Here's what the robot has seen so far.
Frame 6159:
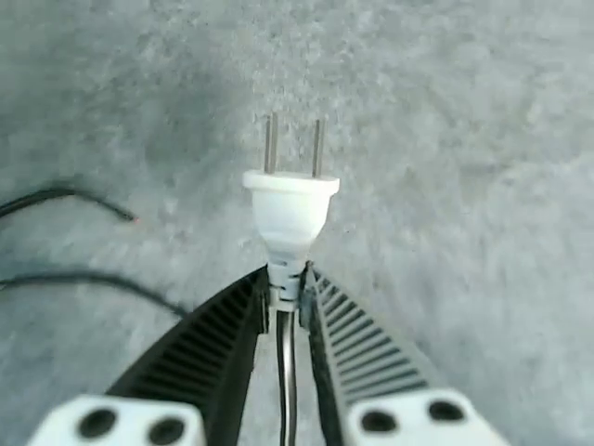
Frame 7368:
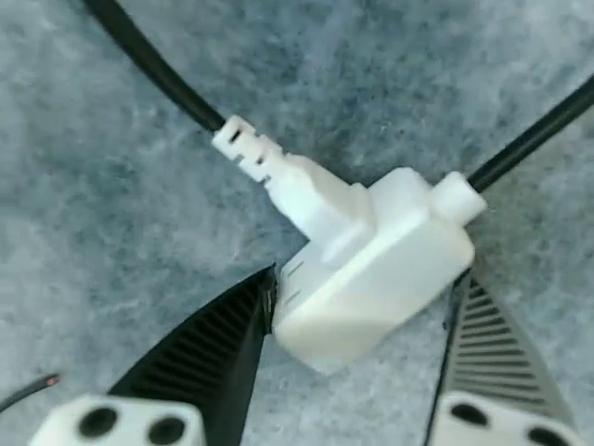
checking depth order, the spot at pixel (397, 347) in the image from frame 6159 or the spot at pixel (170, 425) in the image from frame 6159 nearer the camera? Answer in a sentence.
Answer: Of the spot at pixel (397, 347) in the image from frame 6159 and the spot at pixel (170, 425) in the image from frame 6159, the one in front from the camera's view is the spot at pixel (170, 425) in the image from frame 6159.
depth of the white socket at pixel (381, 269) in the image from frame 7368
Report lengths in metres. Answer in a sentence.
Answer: The estimated depth of the white socket at pixel (381, 269) in the image from frame 7368 from the camera is 0.104 m.
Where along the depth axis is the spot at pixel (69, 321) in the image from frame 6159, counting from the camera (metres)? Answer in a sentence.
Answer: The depth of the spot at pixel (69, 321) in the image from frame 6159 is 0.234 m.
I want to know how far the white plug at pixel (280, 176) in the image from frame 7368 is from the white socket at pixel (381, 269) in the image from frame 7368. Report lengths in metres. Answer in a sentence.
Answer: A string stretched from the white plug at pixel (280, 176) in the image from frame 7368 to the white socket at pixel (381, 269) in the image from frame 7368 would measure 0.034 m.
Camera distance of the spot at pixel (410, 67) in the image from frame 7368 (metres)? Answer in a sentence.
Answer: The camera is separated from the spot at pixel (410, 67) in the image from frame 7368 by 0.108 m.
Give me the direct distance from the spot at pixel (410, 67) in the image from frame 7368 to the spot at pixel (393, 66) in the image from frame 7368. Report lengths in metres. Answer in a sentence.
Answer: The spot at pixel (410, 67) in the image from frame 7368 and the spot at pixel (393, 66) in the image from frame 7368 are 0.004 m apart.
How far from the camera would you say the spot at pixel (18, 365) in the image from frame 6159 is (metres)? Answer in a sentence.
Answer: The spot at pixel (18, 365) in the image from frame 6159 sits 0.238 m from the camera.
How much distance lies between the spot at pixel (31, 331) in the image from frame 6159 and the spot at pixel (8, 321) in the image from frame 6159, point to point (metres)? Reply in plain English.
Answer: Straight-line distance, the spot at pixel (31, 331) in the image from frame 6159 to the spot at pixel (8, 321) in the image from frame 6159: 0.013 m.
